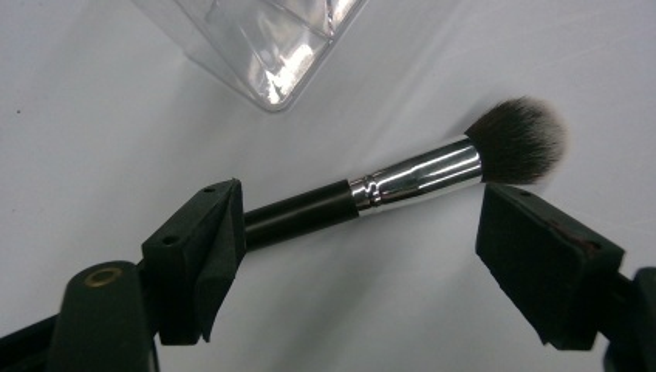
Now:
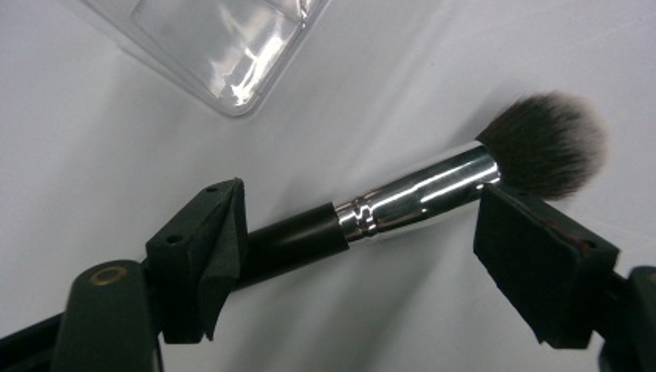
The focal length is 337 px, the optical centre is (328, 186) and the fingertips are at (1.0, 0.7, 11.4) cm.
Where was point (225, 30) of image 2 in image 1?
[266, 42]
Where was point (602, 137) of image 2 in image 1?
[562, 131]
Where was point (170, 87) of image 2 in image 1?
[223, 87]
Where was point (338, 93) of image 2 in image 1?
[356, 95]
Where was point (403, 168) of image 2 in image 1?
[406, 154]
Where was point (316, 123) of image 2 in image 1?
[337, 118]
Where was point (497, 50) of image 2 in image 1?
[486, 63]
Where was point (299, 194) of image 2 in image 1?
[320, 173]
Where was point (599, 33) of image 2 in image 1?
[573, 52]
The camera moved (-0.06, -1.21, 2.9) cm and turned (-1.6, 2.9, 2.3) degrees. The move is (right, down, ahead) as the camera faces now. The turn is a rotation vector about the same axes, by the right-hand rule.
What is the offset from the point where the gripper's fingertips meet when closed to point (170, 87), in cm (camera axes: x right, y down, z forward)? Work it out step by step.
Match in image 1: (223, 87)
Lens distortion: small
Without the rotation = (223, 87) rotated by (1.6, -2.9, -2.3) degrees = (199, 80)
Shift in x = 199 - 170 = 29 px
Pixels from centre = 199 - 328 = -129 px
Depth = (focal length * move right - pixels from centre * move ahead) / shift = (337 * (-0.06) - (-129) * 2.9) / 29 = (-20.22 - (-374.1)) / 29 = 353.88 / 29 = 12.2 cm
Right of the camera = (x - centre x) * depth / focal length = (170 - 328) * 12.2 / 337 = -5.7 cm
Down from the camera = (y - centre y) * depth / focal length = (87 - 186) * 12.2 / 337 = -3.6 cm
Offset = (right, down, depth) - fingertips = (-5.7, -3.6, 12.2) - (1.0, 0.7, 11.4) = (-6.7, -4.3, 0.8) cm
Would the fingertips close on that exact spot? no
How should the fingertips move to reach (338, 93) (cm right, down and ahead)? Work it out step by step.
Match in image 1: (356, 95)
Lens distortion: small
Without the rotation = (356, 95) rotated by (1.6, -2.9, -2.3) degrees = (335, 84)
Shift in y = 84 - 93 = -9 px, too small to triangulate
Depth by eye ≈ 12.1 cm
Right of the camera = (x - centre x) * depth / focal length = (338 - 328) * 12.1 / 337 = 0.4 cm
Down from the camera = (y - centre y) * depth / focal length = (93 - 186) * 12.1 / 337 = -3.3 cm
Offset = (right, down, depth) - fingertips = (0.4, -3.3, 12.1) - (1.0, 0.7, 11.4) = (-0.6, -4.0, 0.7) cm
Would the fingertips close on that exact spot? no
